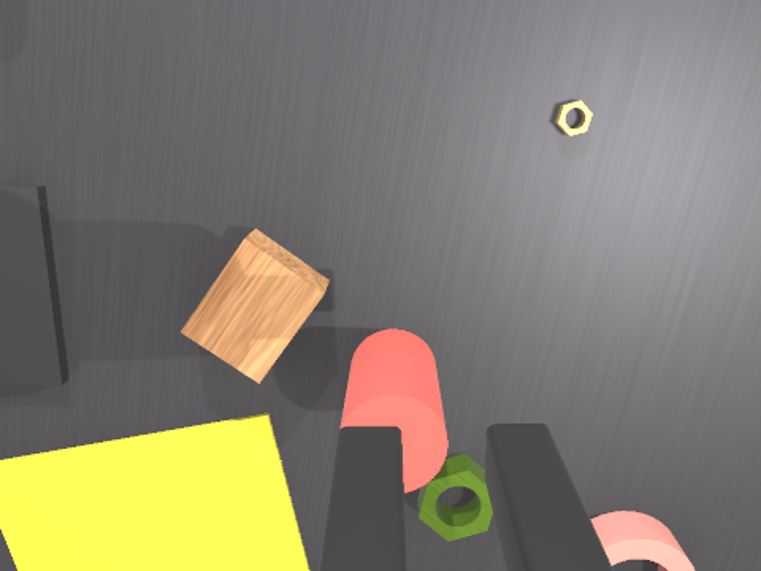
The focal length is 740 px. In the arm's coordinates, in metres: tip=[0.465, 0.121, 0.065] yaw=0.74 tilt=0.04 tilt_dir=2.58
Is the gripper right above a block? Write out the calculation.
Block: at (256, 305)
Spot straight below the gripper: (422, 300)
Error right in the image ~ -0.053 m
Error up in the image ~ 0.004 m
Image right, in the arm's axes = (cos(yaw), sin(yaw)) = (cos(0.74), sin(0.74)) = (0.738, 0.674)
Image up, in the arm's axes = (-sin(yaw), cos(yaw)) = (-0.674, 0.738)
Move = error right * image right + error up * image up = -0.053 * (0.738, 0.674) + 0.004 * (-0.674, 0.738) = (-0.042, -0.033) m
New position = tip + move = (0.465, 0.121) + (-0.042, -0.033) = (0.423, 0.088) m
Distance to move = sqrt((-0.042)**2 + (-0.033)**2) = 0.053 m
Lined up (within 0.02 m)? 0.053 >= 0.02, so no
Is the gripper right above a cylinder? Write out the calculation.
Cylinder: at (400, 400)
Spot straight below the gripper: (422, 300)
Error right in the image ~ -0.008 m
Error up in the image ~ -0.012 m
Image right, in the arm's axes = (cos(yaw), sin(yaw)) = (cos(0.74), sin(0.74)) = (0.738, 0.674)
Image up, in the arm's axes = (-sin(yaw), cos(yaw)) = (-0.674, 0.738)
Move = error right * image right + error up * image up = -0.008 * (0.738, 0.674) + (-0.012) * (-0.674, 0.738) = (0.002, -0.014) m
New position = tip + move = (0.465, 0.121) + (0.002, -0.014) = (0.467, 0.107) m
Distance to move = sqrt(0.002**2 + (-0.014)**2) = 0.014 m
Lined up (within 0.02 m)? 0.014 < 0.02, so yes
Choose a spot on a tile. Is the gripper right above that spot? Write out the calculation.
Tile: at (156, 551)
Spot straight below the gripper: (422, 300)
Error right in the image ~ -0.101 m
Error up in the image ~ -0.096 m
Image right, in the arm's axes = (cos(yaw), sin(yaw)) = (cos(0.74), sin(0.74)) = (0.738, 0.674)
Image up, in the arm's axes = (-sin(yaw), cos(yaw)) = (-0.674, 0.738)
Move = error right * image right + error up * image up = -0.101 * (0.738, 0.674) + (-0.096) * (-0.674, 0.738) = (-0.010, -0.139) m
New position = tip + move = (0.465, 0.121) + (-0.010, -0.139) = (0.455, -0.018) m
Distance to move = sqrt((-0.010)**2 + (-0.139)**2) = 0.139 m
Lined up (within 0.02 m)? 0.139 >= 0.02, so no
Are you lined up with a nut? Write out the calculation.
Nut: at (581, 126)
Spot straight below the gripper: (422, 300)
Error right in the image ~ 0.050 m
Error up in the image ~ 0.058 m
Image right, in the arm's axes = (cos(yaw), sin(yaw)) = (cos(0.74), sin(0.74)) = (0.738, 0.674)
Image up, in the arm's axes = (-sin(yaw), cos(yaw)) = (-0.674, 0.738)
Move = error right * image right + error up * image up = 0.050 * (0.738, 0.674) + 0.058 * (-0.674, 0.738) = (-0.002, 0.077) m
New position = tip + move = (0.465, 0.121) + (-0.002, 0.077) = (0.463, 0.198) m
Distance to move = sqrt((-0.002)**2 + 0.077**2) = 0.077 m
Lined up (within 0.02 m)? 0.077 >= 0.02, so no
